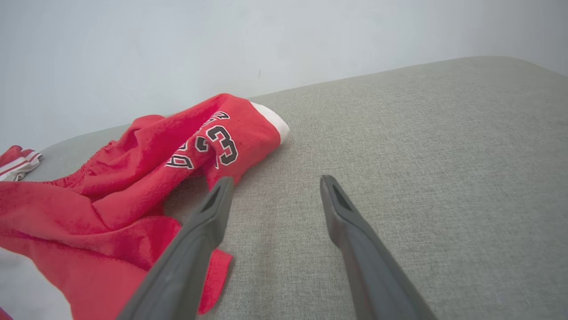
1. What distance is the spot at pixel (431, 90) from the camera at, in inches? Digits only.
10.6
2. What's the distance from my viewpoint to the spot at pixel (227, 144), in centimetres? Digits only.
16.8
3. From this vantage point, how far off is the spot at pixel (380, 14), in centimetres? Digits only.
44.3
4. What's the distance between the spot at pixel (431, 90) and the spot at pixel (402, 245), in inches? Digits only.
9.0
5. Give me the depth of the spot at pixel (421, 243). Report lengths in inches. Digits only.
5.4
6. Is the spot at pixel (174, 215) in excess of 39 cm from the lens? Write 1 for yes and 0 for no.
0
